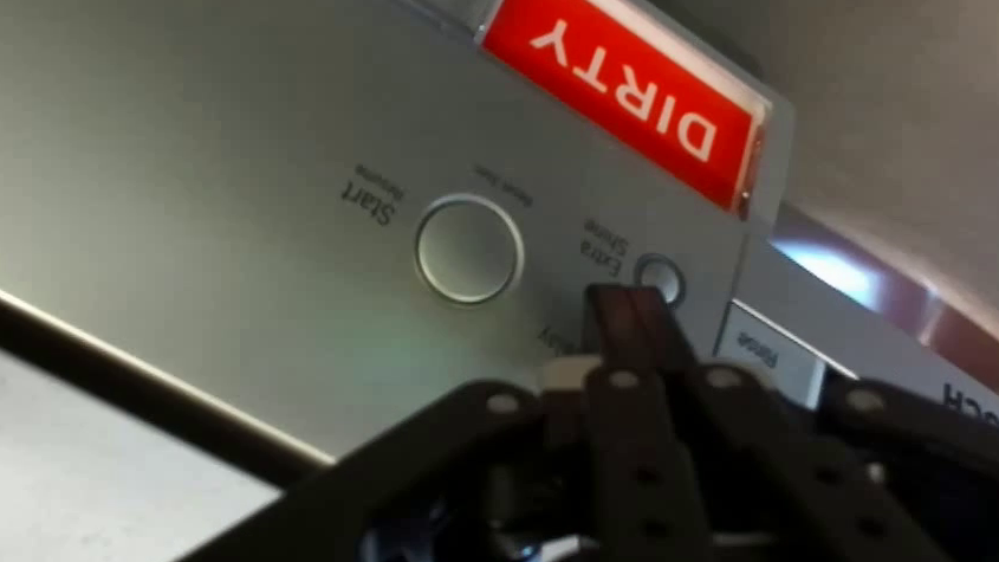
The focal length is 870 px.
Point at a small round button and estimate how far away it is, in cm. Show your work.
Location: (469, 250)
Opposite edges: (420, 226), (514, 273)
Size in the image = √((514 − 420)² + (273 − 226)²) = 105 px
Real size ≈ 2.1 cm
Depth = focal length × real size ÷ size in the image = 870 × 2.1 ÷ 105 = 17.4 cm
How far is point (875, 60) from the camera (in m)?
0.90
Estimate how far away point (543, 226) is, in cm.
17.9
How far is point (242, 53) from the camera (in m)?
0.17
